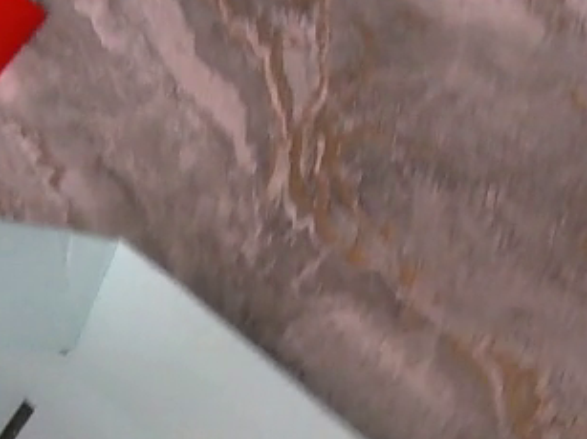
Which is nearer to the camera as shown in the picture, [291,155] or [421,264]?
[421,264]

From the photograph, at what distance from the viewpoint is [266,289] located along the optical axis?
206mm

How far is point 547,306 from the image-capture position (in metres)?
0.179

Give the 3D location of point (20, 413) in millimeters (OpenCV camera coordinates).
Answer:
(-79, 57, 222)

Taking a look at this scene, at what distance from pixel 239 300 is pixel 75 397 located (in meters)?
0.056

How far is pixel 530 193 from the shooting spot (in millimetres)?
188

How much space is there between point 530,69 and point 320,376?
0.098 meters

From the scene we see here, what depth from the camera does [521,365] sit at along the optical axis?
177mm

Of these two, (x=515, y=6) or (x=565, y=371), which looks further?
(x=515, y=6)

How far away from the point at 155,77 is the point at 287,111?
0.147 feet

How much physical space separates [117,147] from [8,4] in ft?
0.188

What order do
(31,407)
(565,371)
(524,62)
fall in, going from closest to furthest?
(565,371), (524,62), (31,407)

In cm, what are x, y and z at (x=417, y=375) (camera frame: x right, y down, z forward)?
(3.2, 4.0, 18.5)

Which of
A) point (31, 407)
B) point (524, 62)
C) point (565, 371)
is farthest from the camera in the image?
point (31, 407)

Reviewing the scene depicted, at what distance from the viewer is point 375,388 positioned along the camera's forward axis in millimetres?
188

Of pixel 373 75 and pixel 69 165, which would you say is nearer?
pixel 373 75

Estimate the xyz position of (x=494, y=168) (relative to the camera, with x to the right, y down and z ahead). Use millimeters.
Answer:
(52, -13, 193)

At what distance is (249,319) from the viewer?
8.08 inches

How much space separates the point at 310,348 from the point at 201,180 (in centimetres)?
6.0

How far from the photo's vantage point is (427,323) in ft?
0.617

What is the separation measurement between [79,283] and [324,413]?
0.076m

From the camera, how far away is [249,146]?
219 millimetres

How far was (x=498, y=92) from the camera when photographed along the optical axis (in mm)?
198
